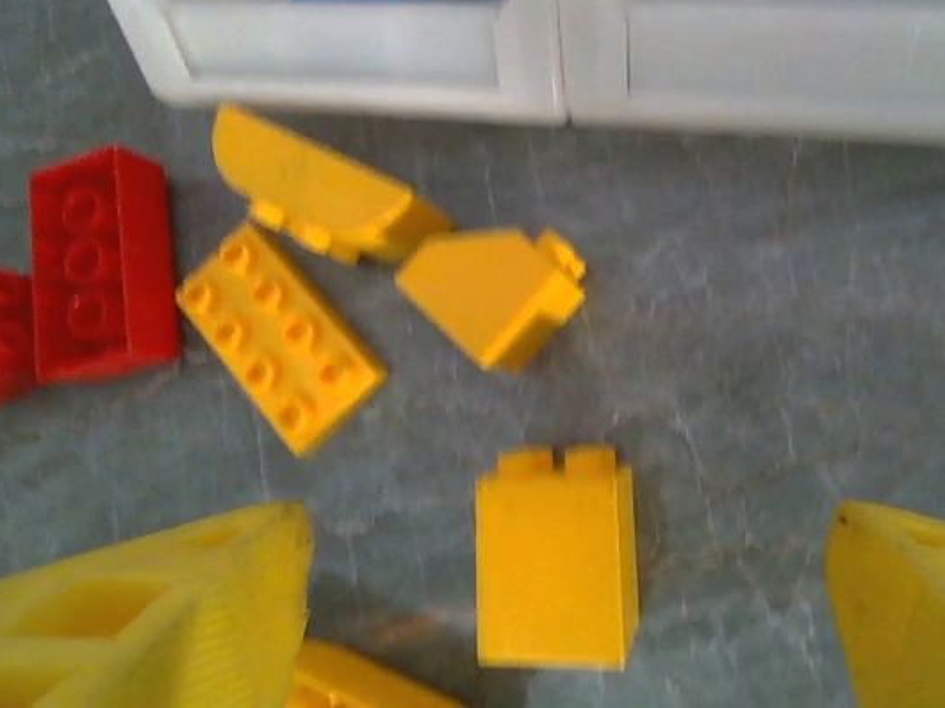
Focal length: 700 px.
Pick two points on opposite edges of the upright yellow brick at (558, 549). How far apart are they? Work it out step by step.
Physical span ≈ 5.2 cm
Edge pixels: (558, 453), (558, 667)
Span in pixels = 667 − 453 = 214 px
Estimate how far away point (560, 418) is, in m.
0.185
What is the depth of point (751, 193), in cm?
18.6
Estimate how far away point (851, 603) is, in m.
0.087
